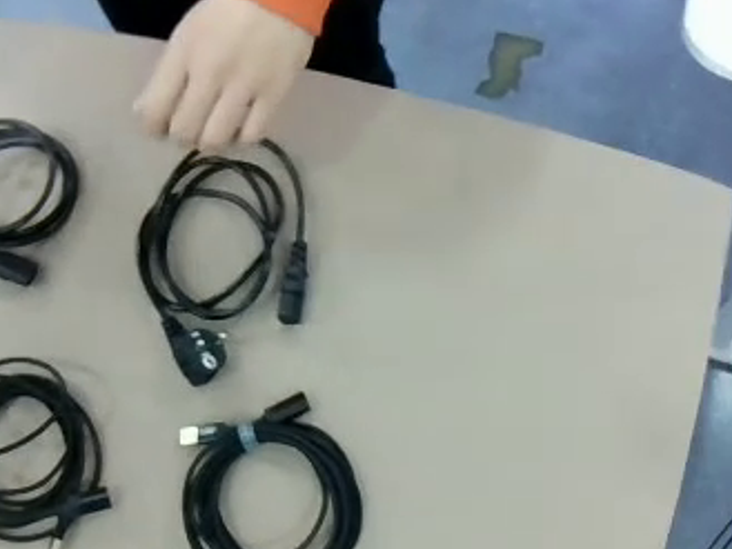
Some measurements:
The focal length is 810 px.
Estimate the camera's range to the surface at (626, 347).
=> 58.1 cm
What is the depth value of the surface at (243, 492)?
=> 55.4 cm
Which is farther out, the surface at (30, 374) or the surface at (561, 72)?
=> the surface at (561, 72)
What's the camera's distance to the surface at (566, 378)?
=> 57.4 cm
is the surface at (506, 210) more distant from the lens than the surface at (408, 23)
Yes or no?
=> no
